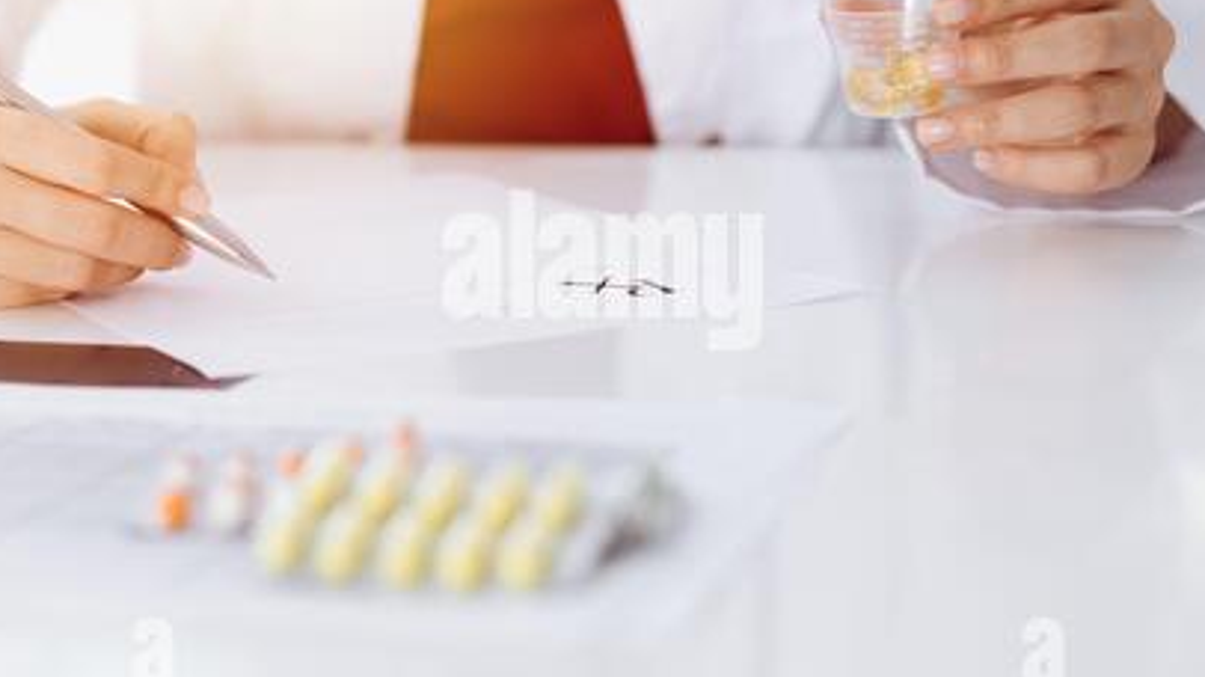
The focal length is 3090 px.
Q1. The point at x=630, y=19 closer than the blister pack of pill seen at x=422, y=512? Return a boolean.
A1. False

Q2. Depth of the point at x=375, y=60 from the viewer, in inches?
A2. 54.5 inches

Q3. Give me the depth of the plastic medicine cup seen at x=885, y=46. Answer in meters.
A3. 1.056 meters

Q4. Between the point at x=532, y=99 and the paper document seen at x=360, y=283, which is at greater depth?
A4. The point at x=532, y=99

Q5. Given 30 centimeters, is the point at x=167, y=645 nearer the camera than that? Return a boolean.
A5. False

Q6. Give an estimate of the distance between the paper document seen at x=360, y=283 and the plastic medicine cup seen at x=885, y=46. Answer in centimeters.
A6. 19.7 centimeters

